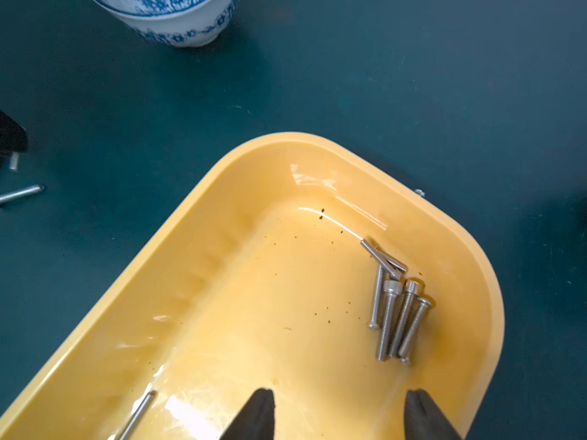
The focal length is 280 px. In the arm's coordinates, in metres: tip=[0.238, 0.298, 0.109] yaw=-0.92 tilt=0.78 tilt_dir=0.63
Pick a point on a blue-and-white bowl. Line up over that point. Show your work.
Blue-and-white bowl: at (177, 22)
Where the gripper would land: (329, 379)
Gap right in the image ≈ -0.116 m
Gap up in the image ≈ 0.229 m
Image right, in the arm's axes = (cos(yaw), sin(yaw)) = (cos(-0.92), sin(-0.92)) = (0.606, -0.796)
Image up, in the arm's axes = (-sin(yaw), cos(yaw)) = (0.796, 0.606)
Move = gap right × image right + gap up × image up = -0.116 × (0.606, -0.796) + 0.229 × (0.796, 0.606) = (0.112, 0.231) m
Goal = tip + move = (0.238, 0.298) + (0.112, 0.231) = (0.350, 0.529) m
Distance to move = √(0.112² + 0.231²) = 0.257 m
Lined up already (within 0.02 m)? 0.257 ≥ 0.02, so no
